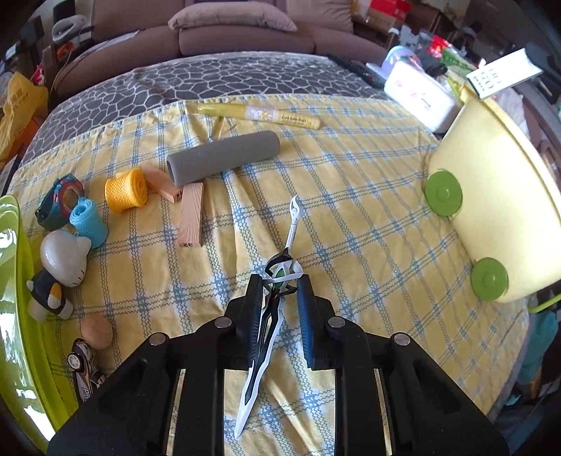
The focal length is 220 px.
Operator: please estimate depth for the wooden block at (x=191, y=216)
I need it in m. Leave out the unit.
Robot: 0.148
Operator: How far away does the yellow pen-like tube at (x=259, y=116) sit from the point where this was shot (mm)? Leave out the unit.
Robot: 223
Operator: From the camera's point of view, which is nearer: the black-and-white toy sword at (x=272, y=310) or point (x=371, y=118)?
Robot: black-and-white toy sword at (x=272, y=310)
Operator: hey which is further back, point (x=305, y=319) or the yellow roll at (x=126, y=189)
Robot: yellow roll at (x=126, y=189)
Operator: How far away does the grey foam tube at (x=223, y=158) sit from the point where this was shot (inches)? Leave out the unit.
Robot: 6.4
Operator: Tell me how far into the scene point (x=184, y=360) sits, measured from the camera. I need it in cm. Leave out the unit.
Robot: 6.4
